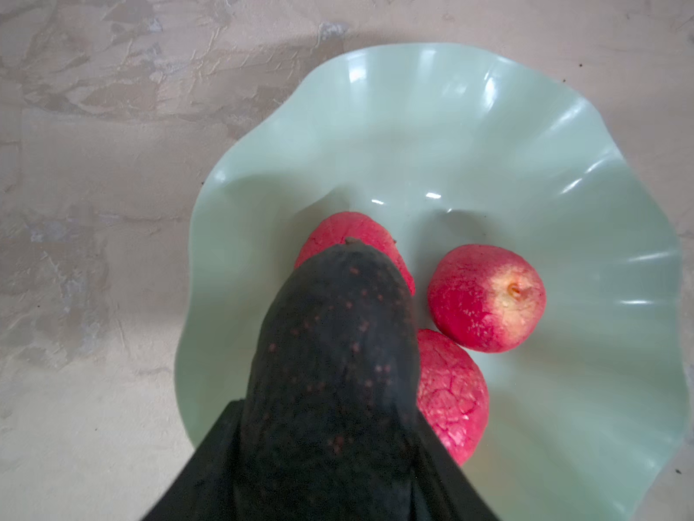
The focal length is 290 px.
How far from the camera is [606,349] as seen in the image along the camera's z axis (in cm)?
16.8

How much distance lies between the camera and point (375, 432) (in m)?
0.066

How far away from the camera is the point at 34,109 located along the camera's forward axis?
0.492ft

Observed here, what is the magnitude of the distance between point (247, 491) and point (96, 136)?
19.4 cm

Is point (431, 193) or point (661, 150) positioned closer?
point (431, 193)

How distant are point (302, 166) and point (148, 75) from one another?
0.122m

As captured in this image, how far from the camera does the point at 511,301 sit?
0.497 feet

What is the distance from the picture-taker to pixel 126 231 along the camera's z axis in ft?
0.516

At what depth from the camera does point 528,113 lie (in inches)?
6.16

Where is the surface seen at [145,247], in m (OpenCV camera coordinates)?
(-0.117, -0.007, 0.159)

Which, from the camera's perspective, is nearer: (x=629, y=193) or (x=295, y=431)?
(x=295, y=431)

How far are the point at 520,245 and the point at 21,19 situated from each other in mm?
327

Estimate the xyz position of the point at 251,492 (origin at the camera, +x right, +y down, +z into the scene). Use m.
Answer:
(-0.022, 0.049, 0.065)

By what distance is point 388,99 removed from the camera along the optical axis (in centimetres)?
14.3

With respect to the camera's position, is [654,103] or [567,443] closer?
[567,443]

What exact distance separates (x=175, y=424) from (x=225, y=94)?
0.185 meters

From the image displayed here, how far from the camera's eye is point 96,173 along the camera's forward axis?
0.155 metres

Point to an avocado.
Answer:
(334,352)
